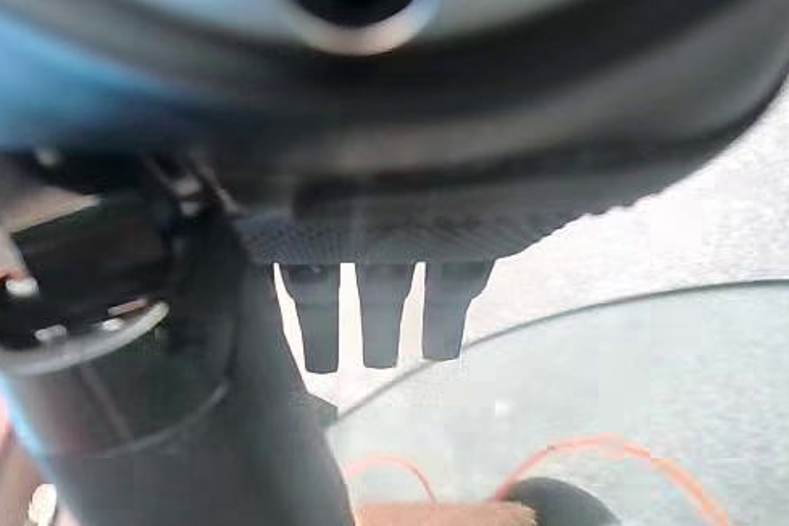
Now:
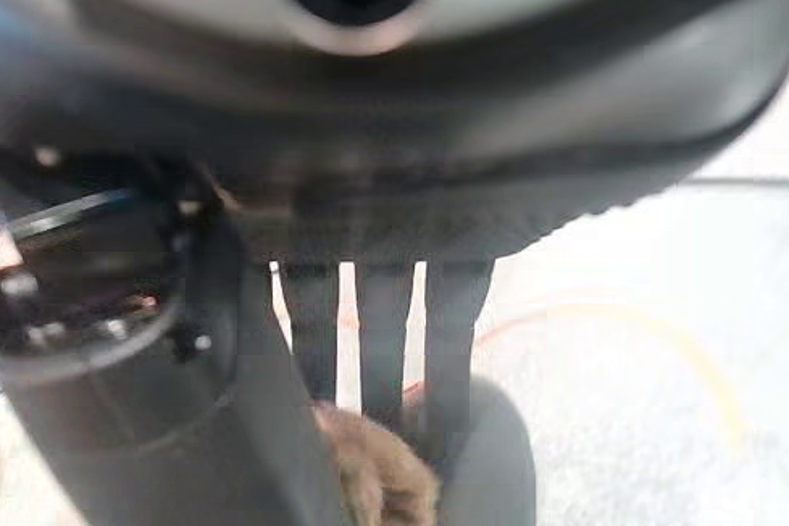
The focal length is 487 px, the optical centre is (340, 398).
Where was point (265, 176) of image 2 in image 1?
on the gripper
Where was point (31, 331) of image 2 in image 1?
on the gripper
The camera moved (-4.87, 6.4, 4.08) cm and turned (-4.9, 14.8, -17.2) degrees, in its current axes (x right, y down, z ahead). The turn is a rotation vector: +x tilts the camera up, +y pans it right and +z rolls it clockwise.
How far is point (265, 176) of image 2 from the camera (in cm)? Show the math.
Match in image 1: it moves with the camera, so can't triangulate
Depth by eye ≈ 5.5 cm
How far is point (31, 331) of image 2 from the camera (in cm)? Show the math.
Match in image 1: it moves with the camera, so can't triangulate
Depth by eye ≈ 6.0 cm
